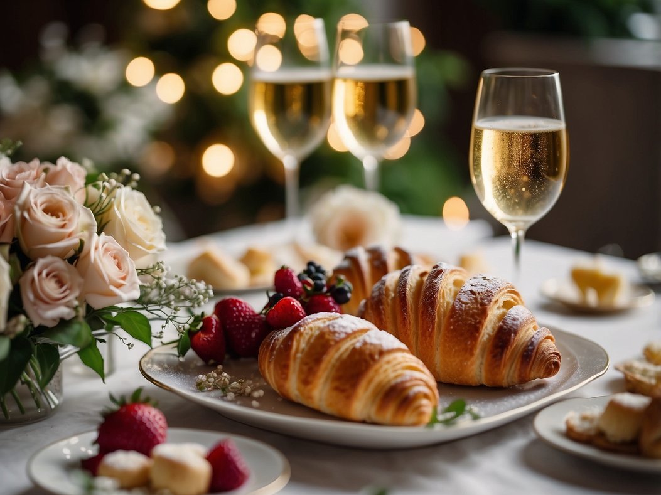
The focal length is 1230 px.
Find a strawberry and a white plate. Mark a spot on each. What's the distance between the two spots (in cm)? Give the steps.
Strawberry: pixel (132, 426), depth ~ 78.6 cm
White plate: pixel (372, 435), depth ~ 80.6 cm
Gap across the image ~ 15.6 cm
Depth gap = 80.6 - 78.6 = 2.0 cm
Straight-line distance = sqrt(gap across the image**2 + depth gap**2) = sqrt(15.6**2 + 2.0**2) = 15.7 cm
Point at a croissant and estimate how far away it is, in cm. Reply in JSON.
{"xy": [463, 325], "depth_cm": 88.1}
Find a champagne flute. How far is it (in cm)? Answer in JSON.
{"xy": [518, 147], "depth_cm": 95.5}
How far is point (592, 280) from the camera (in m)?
1.144
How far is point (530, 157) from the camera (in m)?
0.956
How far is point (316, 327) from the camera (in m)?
0.860
